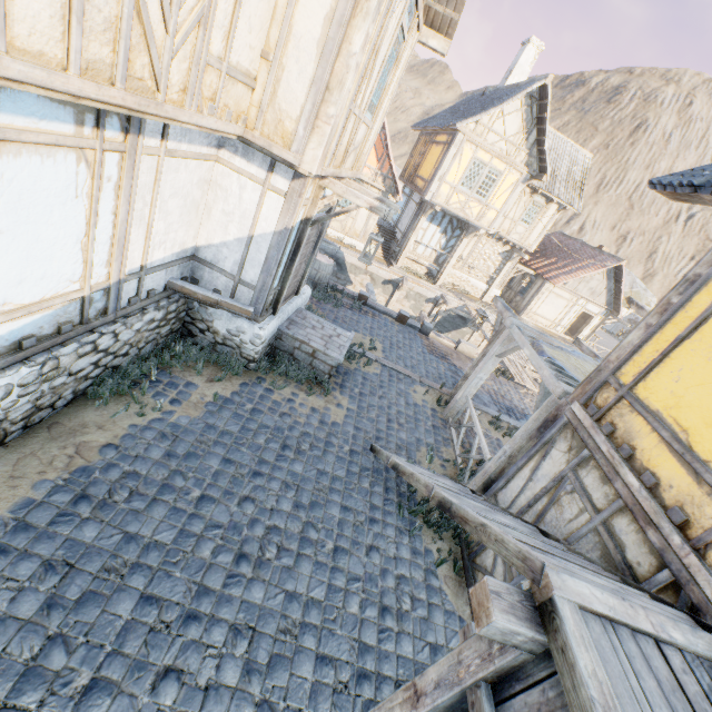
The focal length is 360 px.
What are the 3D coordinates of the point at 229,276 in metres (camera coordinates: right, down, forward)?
(-2.40, -1.51, 6.75)

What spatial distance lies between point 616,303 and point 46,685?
30.3 m

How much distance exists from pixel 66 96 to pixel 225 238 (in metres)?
3.75

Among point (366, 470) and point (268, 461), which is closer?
point (268, 461)

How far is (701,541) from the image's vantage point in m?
3.09

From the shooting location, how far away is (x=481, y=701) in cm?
223

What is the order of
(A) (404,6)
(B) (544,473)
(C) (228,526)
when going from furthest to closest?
(A) (404,6), (B) (544,473), (C) (228,526)

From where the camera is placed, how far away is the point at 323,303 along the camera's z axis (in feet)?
39.1

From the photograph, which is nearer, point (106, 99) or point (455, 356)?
point (106, 99)

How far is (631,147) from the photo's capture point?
2707 inches

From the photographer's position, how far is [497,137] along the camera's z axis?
16.0 metres

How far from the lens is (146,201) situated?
4.88 m

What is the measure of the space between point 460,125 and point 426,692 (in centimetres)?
1785

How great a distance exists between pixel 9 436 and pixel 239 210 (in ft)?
14.9

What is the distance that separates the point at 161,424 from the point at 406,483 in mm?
4380

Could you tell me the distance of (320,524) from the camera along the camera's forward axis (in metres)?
5.29

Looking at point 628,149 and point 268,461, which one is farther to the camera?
point 628,149

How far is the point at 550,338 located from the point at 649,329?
361 cm

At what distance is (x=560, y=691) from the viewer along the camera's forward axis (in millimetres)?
1890

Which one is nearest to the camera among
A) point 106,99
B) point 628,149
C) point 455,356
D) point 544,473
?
point 106,99

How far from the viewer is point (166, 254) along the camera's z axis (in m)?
5.90

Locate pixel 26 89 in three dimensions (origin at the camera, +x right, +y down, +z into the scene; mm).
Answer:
(-2291, -1851, 2473)

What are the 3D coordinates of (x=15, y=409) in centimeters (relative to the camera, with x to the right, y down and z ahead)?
(-401, 63, 419)
